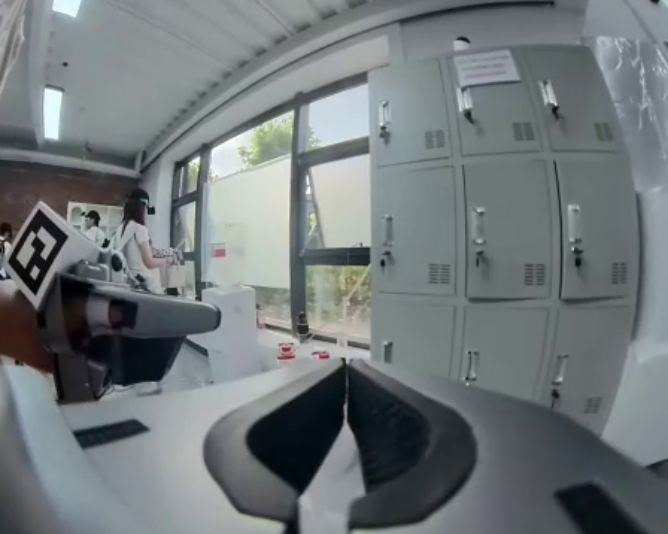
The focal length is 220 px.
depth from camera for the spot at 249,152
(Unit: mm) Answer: 2250 mm
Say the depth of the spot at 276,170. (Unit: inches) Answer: 79.9 in
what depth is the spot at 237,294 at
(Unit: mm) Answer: 1509 mm
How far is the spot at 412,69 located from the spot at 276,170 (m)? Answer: 1.640 m
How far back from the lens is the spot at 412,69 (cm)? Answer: 64.0 cm
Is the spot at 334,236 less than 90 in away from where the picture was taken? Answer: Yes
